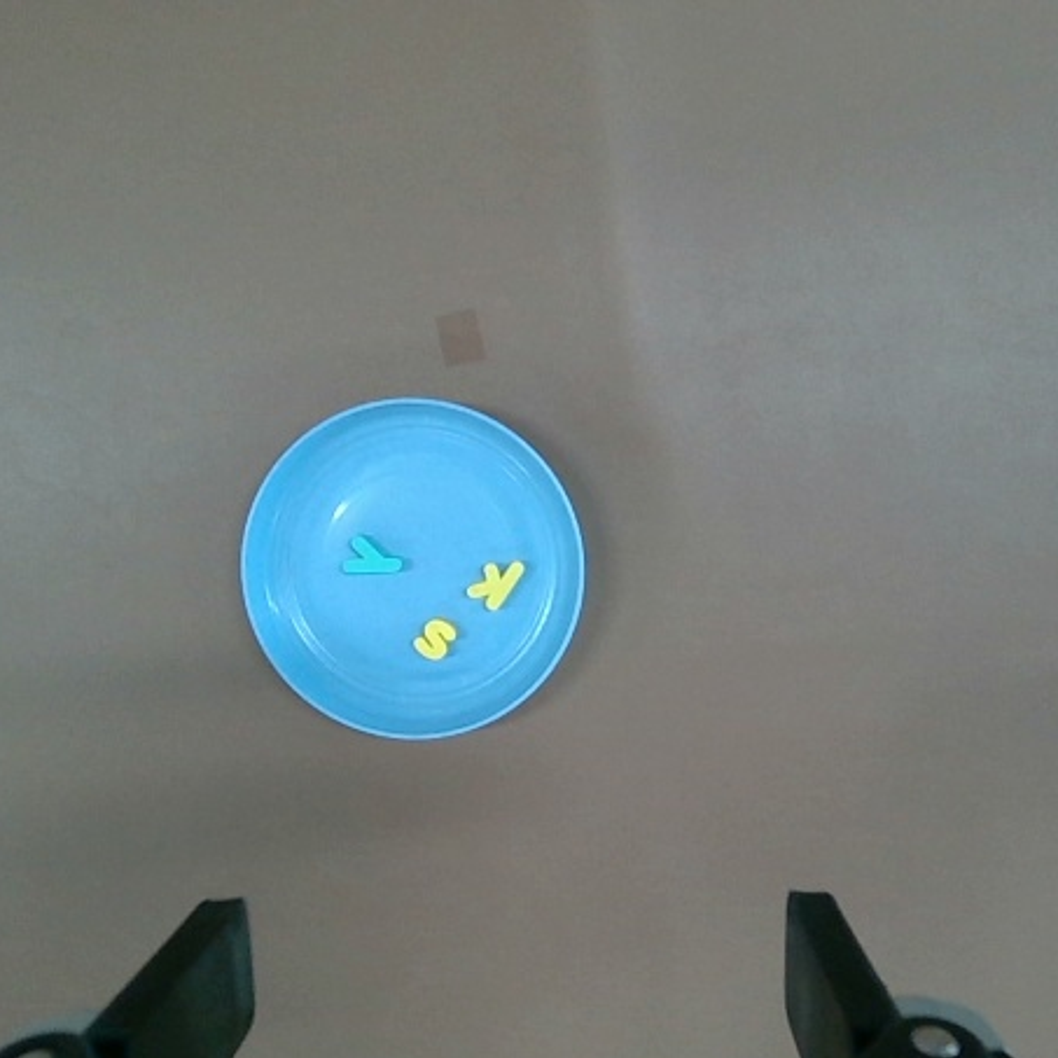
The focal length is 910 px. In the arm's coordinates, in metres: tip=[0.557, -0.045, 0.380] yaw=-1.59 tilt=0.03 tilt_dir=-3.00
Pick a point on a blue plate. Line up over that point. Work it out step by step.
Blue plate: pixel (377, 608)
Spot straight below the gripper: (559, 602)
Gap right in the image: about -0.109 m
Gap up in the image: about -0.002 m
Image right, in the arm's axes = (cos(yaw), sin(yaw)) = (cos(-1.59), sin(-1.59)) = (-0.019, -1.000)
Image up, in the arm's axes = (-sin(yaw), cos(yaw)) = (1.000, -0.019)
Move = gap right * image right + gap up * image up = -0.109 * (-0.019, -1.000) + (-0.002) * (1.000, -0.019) = (0.000, 0.109) m
Target = tip + move = (0.557, -0.045) + (0.000, 0.109) = (0.557, 0.064) m
Distance to move = sqrt(0.000^2 + 0.109^2) = 0.109 m
Lined up before the move (within 0.02 m)? 0.109 >= 0.02, so no
